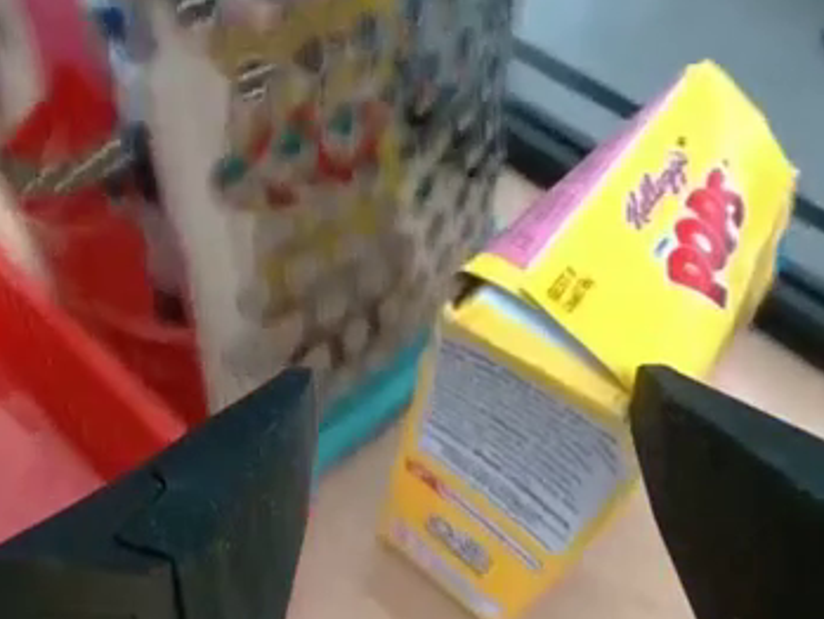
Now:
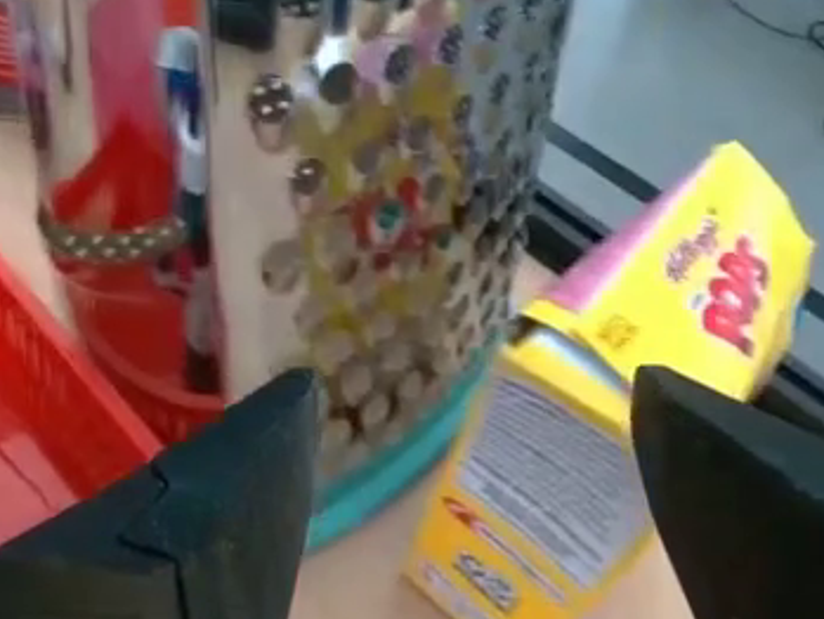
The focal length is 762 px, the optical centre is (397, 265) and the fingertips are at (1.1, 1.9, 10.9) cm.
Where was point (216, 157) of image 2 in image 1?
[152, 74]
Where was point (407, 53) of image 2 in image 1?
out of view
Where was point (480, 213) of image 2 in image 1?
[445, 120]
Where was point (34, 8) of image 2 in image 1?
out of view
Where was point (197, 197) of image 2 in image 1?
[140, 125]
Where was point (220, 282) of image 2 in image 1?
[173, 205]
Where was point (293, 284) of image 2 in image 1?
[249, 201]
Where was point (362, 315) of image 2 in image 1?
[327, 233]
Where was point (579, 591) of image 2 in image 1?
[548, 555]
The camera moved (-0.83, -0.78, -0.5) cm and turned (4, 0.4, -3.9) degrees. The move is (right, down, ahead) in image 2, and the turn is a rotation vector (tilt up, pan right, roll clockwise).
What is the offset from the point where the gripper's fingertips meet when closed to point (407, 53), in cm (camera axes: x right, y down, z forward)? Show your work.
Match in image 1: out of view, so can't triangulate
Depth by eye ≈ 13.3 cm
Right of the camera = (x - centre x) × depth / focal length = (407 - 397) × 13.3 / 762 = 0.2 cm
Down from the camera = (y - centre y) × depth / focal length = (53 - 265) × 13.3 / 762 = -3.7 cm
From the fingertips = (right, down, depth) - fingertips = (0.2, -3.7, 13.3) - (1.1, 1.9, 10.9) = (-0.9, -5.6, 2.4) cm
Between the fingers? no
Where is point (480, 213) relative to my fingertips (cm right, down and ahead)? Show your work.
Match in image 1: (445, 120)
Lens distortion: small
With the camera's turn undone = (445, 120) rotated by (-4, -0.4, 3.9) degrees = (447, 178)
Disparity in y = 178 - 213 = -35 px
Pixels from centre = 178 - 265 = -87 px
Depth = (focal length × move down - pixels from centre × move ahead) / disparity = (762 × (-0.78) - (-87) × (-0.5)) / (-35) = (-594.36 - 43.5) / (-35) = -637.86 / (-35) = 18.2 cm
Right of the camera = (x - centre x) × depth / focal length = (480 - 397) × 18.2 / 762 = 2.0 cm
Down from the camera = (y - centre y) × depth / focal length = (213 - 265) × 18.2 / 762 = -1.2 cm
From the fingertips = (right, down, depth) - fingertips = (2.0, -1.2, 18.2) - (1.1, 1.9, 10.9) = (0.9, -3.1, 7.3) cm
Between the fingers? no
